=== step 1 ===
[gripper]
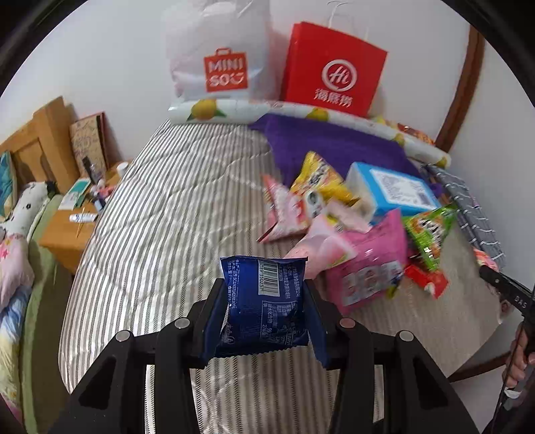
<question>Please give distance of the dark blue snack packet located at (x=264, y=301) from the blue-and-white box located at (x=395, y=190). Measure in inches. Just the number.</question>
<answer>9.2</answer>
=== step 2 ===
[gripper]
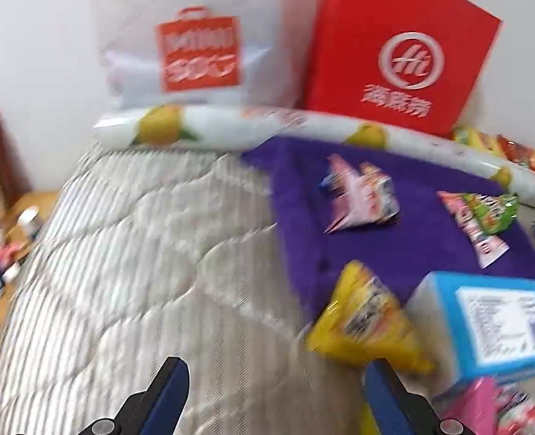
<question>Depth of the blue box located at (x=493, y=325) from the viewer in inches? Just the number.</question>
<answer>7.5</answer>
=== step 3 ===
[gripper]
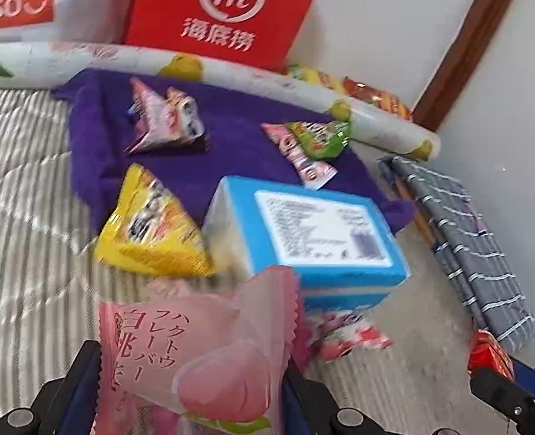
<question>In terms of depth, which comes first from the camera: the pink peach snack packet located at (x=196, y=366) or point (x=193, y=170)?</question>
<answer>pink peach snack packet located at (x=196, y=366)</answer>
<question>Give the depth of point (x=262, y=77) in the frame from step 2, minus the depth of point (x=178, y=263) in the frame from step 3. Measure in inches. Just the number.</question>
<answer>5.8</answer>
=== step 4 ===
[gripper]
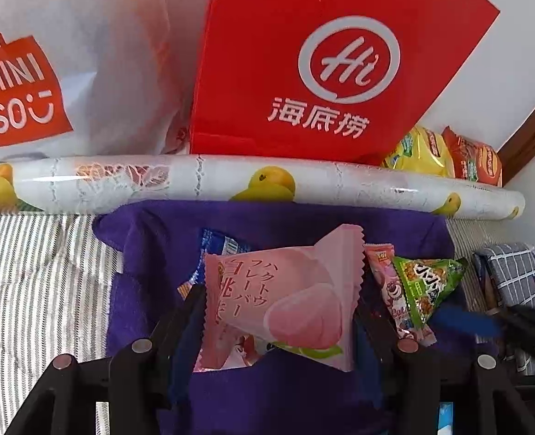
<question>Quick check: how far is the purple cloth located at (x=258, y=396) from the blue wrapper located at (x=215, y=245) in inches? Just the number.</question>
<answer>5.0</answer>
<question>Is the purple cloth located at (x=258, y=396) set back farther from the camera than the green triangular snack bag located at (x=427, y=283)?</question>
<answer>no</answer>
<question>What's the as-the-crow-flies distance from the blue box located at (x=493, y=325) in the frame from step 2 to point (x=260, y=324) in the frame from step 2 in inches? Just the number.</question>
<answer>7.2</answer>
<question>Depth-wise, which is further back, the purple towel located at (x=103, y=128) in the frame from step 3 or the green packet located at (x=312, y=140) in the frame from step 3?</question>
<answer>green packet</answer>
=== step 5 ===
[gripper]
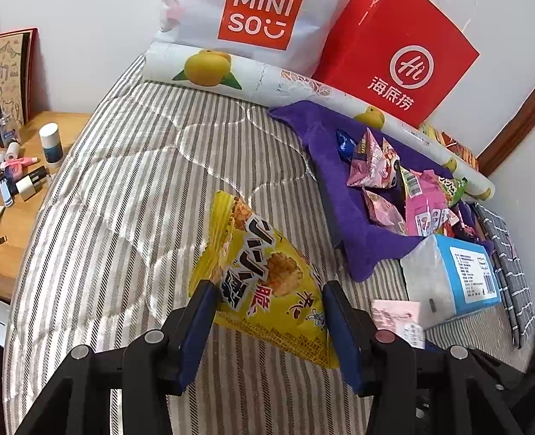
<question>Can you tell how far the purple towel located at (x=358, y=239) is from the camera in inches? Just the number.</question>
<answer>8.3</answer>
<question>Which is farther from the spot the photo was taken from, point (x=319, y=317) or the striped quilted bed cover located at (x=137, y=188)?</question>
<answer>striped quilted bed cover located at (x=137, y=188)</answer>
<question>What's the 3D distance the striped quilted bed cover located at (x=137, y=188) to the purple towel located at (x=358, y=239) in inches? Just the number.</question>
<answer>7.4</answer>
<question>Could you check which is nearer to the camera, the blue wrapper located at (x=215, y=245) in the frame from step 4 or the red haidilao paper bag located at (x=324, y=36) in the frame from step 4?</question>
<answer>red haidilao paper bag</answer>
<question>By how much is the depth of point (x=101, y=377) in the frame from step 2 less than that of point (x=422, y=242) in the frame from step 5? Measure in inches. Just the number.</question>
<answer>2.1</answer>
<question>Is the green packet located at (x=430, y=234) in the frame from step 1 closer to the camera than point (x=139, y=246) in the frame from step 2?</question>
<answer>yes</answer>
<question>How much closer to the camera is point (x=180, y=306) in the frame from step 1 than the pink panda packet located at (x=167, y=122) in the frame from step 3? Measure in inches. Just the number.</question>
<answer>5.5</answer>
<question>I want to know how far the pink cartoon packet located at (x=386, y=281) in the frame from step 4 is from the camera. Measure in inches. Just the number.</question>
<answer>10.1</answer>
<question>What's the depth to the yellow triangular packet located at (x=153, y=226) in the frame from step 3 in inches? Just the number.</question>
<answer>8.5</answer>
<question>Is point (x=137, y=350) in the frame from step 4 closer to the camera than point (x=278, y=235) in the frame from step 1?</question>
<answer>yes</answer>
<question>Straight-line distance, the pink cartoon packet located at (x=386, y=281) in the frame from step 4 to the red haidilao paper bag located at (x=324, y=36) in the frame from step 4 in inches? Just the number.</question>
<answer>8.8</answer>
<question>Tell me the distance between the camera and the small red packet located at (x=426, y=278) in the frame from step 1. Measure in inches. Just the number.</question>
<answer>7.3</answer>
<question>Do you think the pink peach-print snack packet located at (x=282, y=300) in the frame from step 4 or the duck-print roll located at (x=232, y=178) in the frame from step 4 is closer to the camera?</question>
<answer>pink peach-print snack packet</answer>
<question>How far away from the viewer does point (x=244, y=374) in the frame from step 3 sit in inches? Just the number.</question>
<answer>3.4</answer>
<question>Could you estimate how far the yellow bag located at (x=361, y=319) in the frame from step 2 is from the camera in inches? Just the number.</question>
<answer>8.0</answer>
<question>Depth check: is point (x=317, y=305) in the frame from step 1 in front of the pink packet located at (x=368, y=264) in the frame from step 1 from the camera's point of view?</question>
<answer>yes</answer>
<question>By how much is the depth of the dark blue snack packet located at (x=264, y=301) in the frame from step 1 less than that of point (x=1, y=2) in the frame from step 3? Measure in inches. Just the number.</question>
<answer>6.2</answer>
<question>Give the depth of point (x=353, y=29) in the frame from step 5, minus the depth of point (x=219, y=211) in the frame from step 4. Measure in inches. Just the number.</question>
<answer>2.8</answer>
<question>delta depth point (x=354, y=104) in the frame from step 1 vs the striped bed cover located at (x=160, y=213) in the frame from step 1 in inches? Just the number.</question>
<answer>7.0</answer>
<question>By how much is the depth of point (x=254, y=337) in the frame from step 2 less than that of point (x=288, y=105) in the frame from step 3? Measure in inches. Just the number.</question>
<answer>9.9</answer>
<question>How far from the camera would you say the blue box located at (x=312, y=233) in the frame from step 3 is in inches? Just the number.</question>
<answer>10.0</answer>
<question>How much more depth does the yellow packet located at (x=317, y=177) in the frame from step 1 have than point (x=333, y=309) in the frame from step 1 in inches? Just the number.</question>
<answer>6.2</answer>
